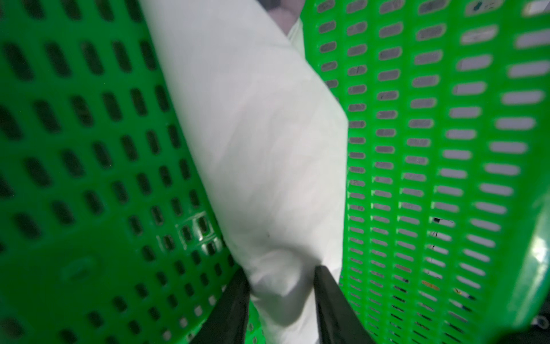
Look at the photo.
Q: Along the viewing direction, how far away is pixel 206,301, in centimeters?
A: Maybe 9.1cm.
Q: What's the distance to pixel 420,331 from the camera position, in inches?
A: The depth is 5.1in.
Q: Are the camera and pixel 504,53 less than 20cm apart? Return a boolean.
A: True
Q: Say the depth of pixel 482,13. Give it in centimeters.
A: Roughly 6.7cm.
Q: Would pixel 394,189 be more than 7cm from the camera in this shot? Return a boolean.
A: True
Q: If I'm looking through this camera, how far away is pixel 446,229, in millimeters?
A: 101mm from the camera.
